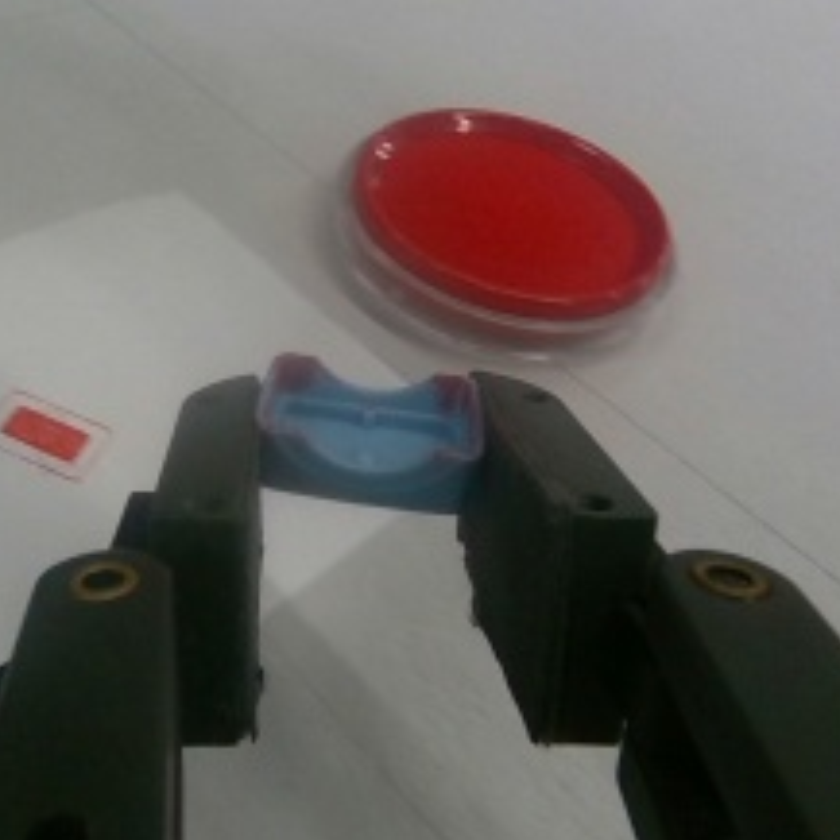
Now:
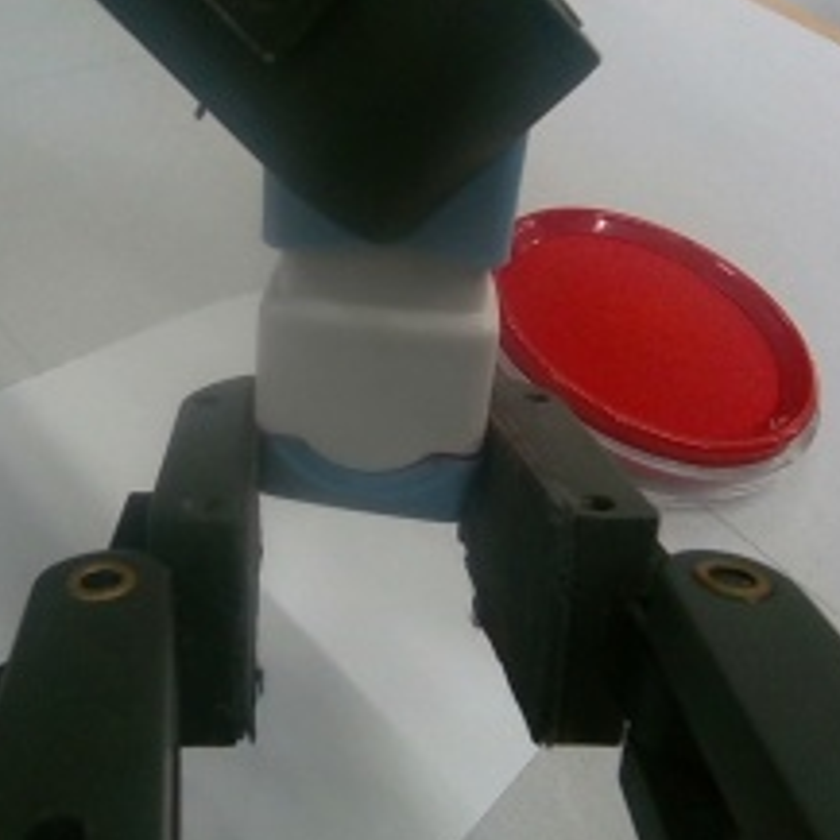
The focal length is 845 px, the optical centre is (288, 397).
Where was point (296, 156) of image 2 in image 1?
moved
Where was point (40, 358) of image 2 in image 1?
out of view
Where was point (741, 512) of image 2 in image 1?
[592, 368]
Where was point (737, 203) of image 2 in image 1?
[648, 109]
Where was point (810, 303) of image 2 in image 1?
[705, 194]
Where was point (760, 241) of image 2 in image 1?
[665, 142]
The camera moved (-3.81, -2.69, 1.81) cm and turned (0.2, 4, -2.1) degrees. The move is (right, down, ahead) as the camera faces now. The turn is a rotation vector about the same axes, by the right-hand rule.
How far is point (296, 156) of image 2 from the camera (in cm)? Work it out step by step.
In image 1: it moved, so can't triangulate
Depth by eye ≈ 6.3 cm
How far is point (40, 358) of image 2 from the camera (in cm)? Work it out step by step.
In image 1: out of view, so can't triangulate
Depth by eye ≈ 15.9 cm
